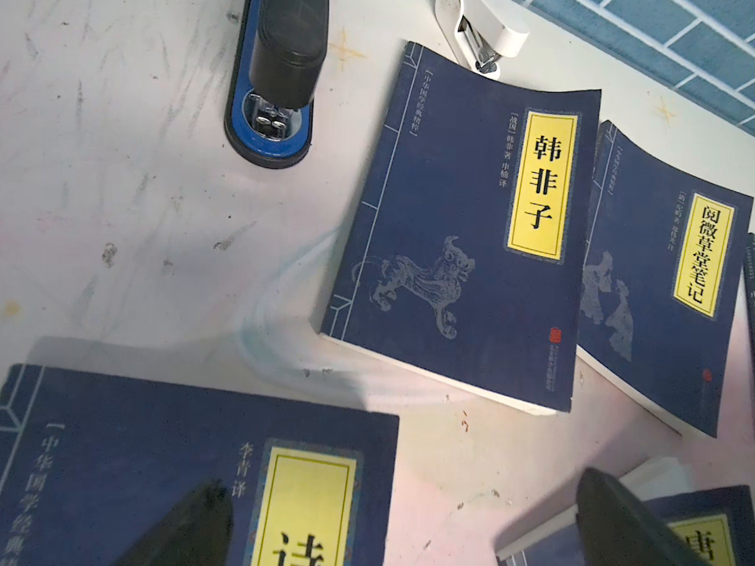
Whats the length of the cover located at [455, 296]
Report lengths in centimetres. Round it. Approximately 18 centimeters.
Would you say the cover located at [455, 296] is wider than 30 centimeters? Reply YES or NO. NO
